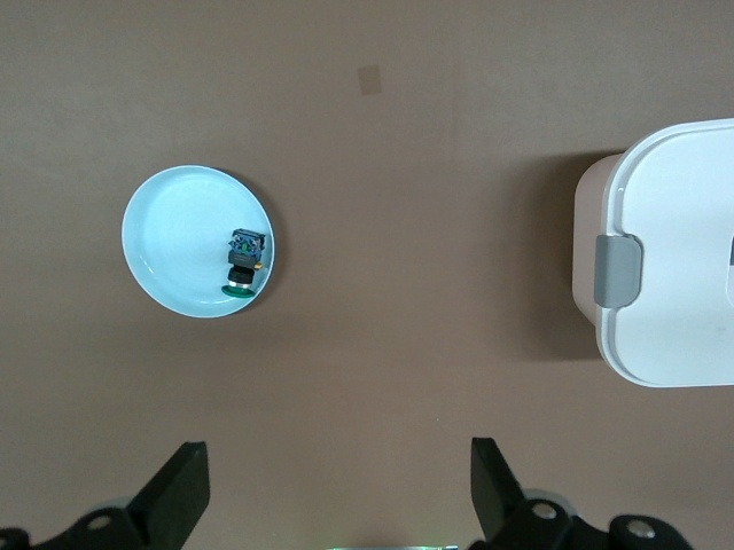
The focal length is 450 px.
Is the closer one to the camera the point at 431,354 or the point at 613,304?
the point at 613,304

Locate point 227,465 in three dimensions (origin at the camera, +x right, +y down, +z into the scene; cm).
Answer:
(-20.3, 26.4, 62.8)

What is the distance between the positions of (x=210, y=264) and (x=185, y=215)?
0.07 metres

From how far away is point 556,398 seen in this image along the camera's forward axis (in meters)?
0.58

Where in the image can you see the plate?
(172, 228)

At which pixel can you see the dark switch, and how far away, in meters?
(244,260), 0.519 meters

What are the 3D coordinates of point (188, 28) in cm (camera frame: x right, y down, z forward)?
(-20.3, -28.2, 49.2)

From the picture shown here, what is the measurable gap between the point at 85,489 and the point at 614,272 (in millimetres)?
755

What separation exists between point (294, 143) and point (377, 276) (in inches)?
7.33

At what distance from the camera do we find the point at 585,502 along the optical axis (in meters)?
0.62

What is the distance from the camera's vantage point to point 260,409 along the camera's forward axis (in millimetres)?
604

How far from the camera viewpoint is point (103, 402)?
613 millimetres

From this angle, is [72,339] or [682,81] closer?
[682,81]

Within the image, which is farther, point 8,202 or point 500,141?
point 8,202

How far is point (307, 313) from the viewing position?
56.7 centimetres

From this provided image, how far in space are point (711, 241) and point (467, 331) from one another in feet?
0.89

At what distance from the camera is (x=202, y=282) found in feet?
1.84

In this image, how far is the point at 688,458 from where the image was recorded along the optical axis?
0.59m

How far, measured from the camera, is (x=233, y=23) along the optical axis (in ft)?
1.60
